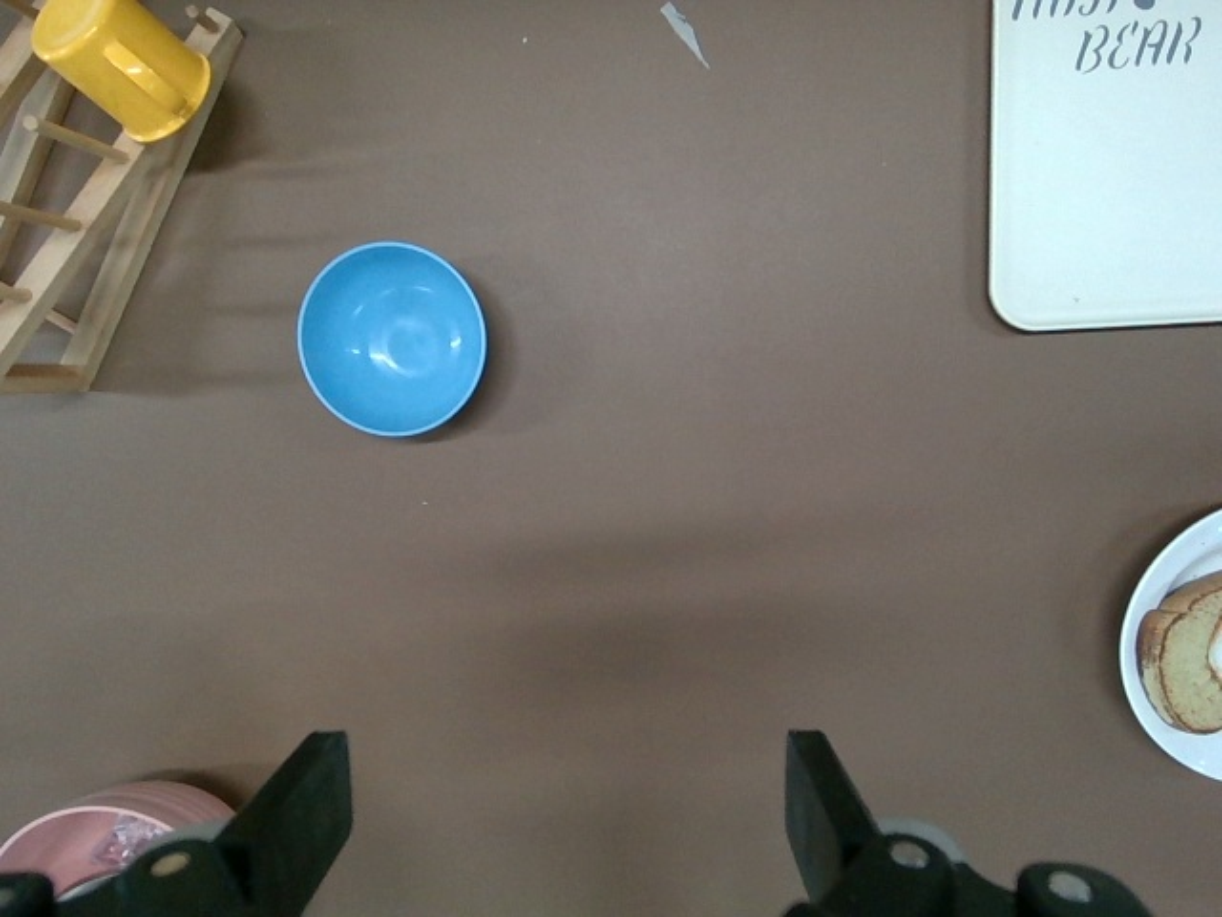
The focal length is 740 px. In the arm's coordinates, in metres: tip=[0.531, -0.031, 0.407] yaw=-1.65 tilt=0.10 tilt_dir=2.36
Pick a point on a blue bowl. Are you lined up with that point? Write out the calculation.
Blue bowl: pixel (392, 335)
Going straight down, the gripper lands at: (637, 460)
Gap right in the picture ≈ -0.182 m
Gap up in the picture ≈ 0.098 m
Picture right, in the arm's axes = (cos(yaw), sin(yaw)) = (cos(-1.65), sin(-1.65)) = (-0.079, -0.997)
Picture up, in the arm's axes = (-sin(yaw), cos(yaw)) = (0.997, -0.079)
Move = gap right × picture right + gap up × picture up = -0.182 × (-0.079, -0.997) + 0.098 × (0.997, -0.079) = (0.112, 0.174) m
New position = tip + move = (0.531, -0.031) + (0.112, 0.174) = (0.643, 0.143) m
Length of the move = √(0.112² + 0.174²) = 0.207 m
Lined up (within 0.02 m)? 0.207 ≥ 0.02, so no
